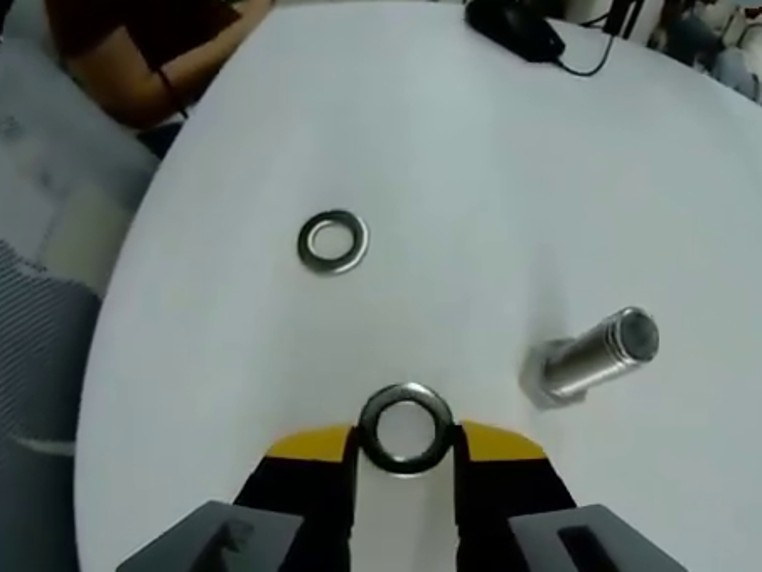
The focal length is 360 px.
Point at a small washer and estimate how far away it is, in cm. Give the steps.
Location: (344, 220)
Endpoints: (297, 242), (368, 242)
Size in the image = 368 - 297 = 71 px
True size: about 3.6 cm
Distance from the camera = focal length * true size / size in the image = 360 * 3.6 / 71 = 18.3 cm
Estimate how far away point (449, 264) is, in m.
0.173
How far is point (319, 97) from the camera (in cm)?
23.4
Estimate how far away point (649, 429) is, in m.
0.131
